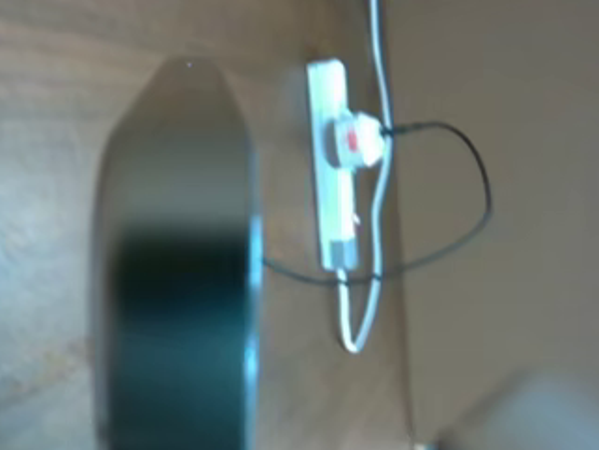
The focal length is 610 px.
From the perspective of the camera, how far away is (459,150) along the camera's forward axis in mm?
933

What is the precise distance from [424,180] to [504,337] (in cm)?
25.4

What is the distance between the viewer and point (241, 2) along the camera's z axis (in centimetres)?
45.8

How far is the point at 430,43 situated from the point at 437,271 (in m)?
0.332

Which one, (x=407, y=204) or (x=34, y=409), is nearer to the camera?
(x=34, y=409)

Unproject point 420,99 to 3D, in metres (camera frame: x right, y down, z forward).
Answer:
(0.171, -0.182, 0.943)

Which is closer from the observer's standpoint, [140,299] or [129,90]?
[140,299]

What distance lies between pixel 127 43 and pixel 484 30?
2.318ft

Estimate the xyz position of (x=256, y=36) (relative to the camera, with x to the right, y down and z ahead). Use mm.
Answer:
(-35, -147, 481)

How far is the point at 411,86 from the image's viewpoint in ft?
3.103

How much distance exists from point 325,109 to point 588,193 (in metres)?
0.471

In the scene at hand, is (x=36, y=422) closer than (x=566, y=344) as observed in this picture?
Yes

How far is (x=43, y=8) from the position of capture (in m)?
0.256

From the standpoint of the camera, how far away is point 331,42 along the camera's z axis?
672 millimetres

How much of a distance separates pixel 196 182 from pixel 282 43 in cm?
50.5

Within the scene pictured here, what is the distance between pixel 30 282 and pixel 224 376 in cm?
21.5

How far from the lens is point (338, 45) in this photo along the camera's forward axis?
69.5cm

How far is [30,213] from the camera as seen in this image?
24.0 centimetres

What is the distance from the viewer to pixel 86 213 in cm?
27.5

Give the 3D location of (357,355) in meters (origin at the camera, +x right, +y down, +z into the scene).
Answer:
(0.063, 0.150, 0.709)

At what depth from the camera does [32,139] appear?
24.5 centimetres

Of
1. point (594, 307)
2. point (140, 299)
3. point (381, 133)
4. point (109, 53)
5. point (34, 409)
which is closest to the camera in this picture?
point (140, 299)

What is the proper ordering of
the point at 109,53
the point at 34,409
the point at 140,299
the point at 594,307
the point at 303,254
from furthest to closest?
1. the point at 594,307
2. the point at 303,254
3. the point at 109,53
4. the point at 34,409
5. the point at 140,299
